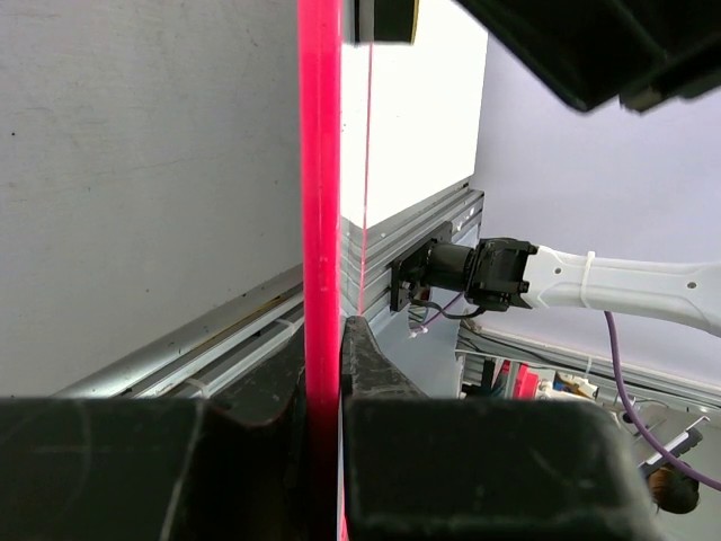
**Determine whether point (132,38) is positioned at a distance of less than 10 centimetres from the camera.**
no

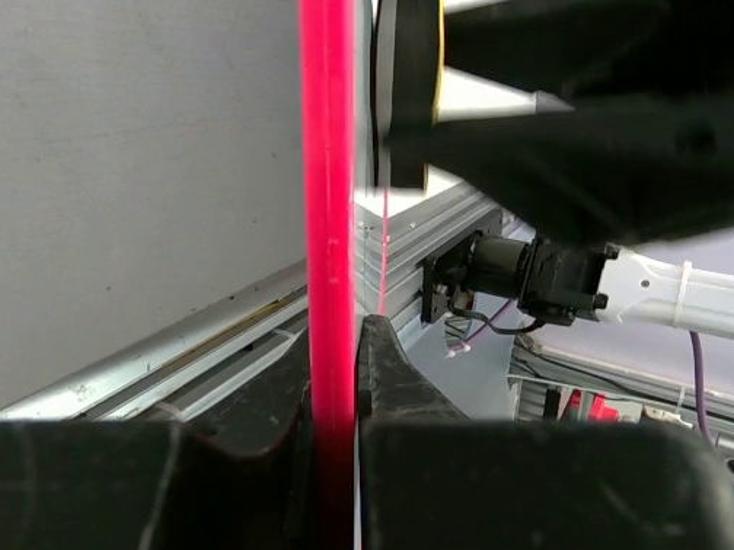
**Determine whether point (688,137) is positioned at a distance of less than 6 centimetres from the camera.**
no

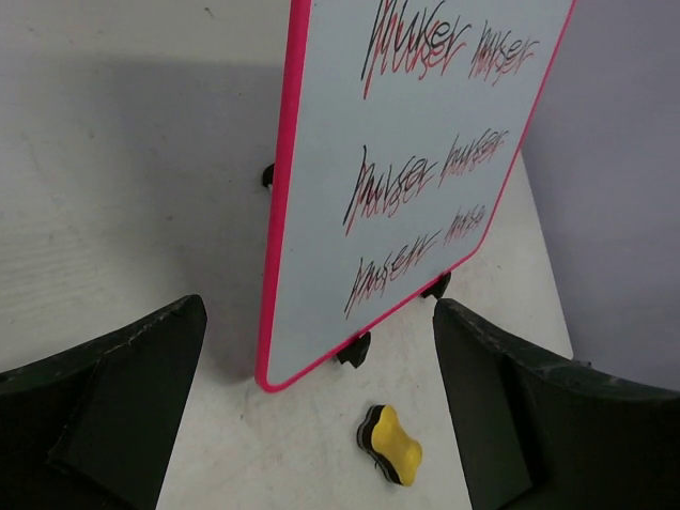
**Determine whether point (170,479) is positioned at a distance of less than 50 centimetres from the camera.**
yes

